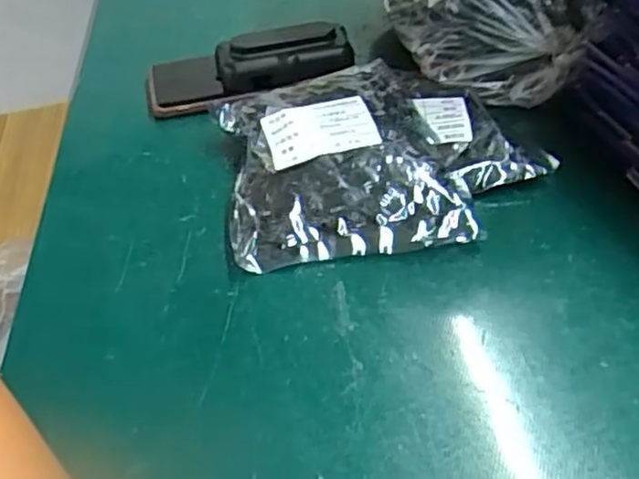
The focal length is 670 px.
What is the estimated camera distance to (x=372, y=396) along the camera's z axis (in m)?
0.322

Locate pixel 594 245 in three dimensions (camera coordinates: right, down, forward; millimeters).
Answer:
(158, 3, 385)

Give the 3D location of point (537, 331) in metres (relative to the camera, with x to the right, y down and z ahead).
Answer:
(0.112, 0.047, 0.343)

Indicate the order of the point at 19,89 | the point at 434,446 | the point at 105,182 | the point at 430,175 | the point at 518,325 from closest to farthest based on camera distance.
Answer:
the point at 434,446, the point at 518,325, the point at 430,175, the point at 105,182, the point at 19,89

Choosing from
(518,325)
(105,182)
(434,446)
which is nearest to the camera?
(434,446)

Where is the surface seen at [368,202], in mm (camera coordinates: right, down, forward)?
(29, -22, 400)

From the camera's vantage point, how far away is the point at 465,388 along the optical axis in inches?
12.65

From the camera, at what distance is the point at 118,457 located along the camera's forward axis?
301 mm

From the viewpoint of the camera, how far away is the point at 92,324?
1.178 ft

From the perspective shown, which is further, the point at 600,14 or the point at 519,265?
the point at 600,14

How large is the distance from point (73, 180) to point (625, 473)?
14.97 inches

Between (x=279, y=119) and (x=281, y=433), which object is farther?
(x=279, y=119)

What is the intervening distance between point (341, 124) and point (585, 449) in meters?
0.234

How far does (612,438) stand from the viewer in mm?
296

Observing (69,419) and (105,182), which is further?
(105,182)

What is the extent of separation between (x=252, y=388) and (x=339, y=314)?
0.209 ft

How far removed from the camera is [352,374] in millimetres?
331

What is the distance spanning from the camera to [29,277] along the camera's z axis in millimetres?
387

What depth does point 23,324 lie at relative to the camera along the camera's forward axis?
35.5 cm

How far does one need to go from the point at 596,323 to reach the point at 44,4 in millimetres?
1298

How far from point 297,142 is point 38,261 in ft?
0.565

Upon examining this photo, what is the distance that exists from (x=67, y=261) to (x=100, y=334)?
6.5 centimetres

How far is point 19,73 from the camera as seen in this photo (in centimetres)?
144.7
